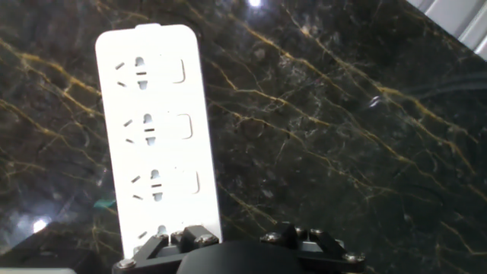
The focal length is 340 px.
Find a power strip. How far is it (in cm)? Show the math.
Position in the image: (148, 54)
Opposite edges: (109, 145), (208, 131)
Span in the image = √((208 − 109)² + (145 − 131)²) = 100 px
Actual span ≈ 6.8 cm
Depth = focal length × actual span / span in the image = 340 × 6.8 / 100 = 23.1 cm
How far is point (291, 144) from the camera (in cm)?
29.3
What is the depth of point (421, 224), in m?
0.31
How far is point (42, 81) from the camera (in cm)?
27.4
